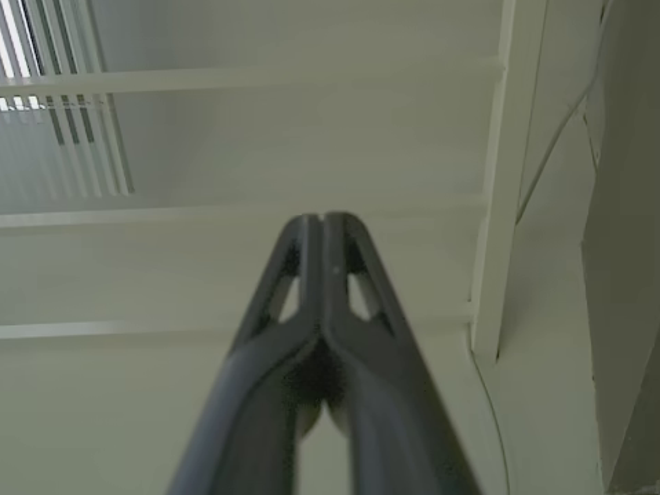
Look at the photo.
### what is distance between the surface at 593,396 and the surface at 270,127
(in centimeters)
63.1 centimeters

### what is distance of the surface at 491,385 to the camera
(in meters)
1.043 meters

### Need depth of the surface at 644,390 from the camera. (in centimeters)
90.6 centimeters

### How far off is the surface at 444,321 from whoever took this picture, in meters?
1.033 meters

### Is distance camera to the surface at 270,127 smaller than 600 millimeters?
nope

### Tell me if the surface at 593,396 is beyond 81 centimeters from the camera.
yep

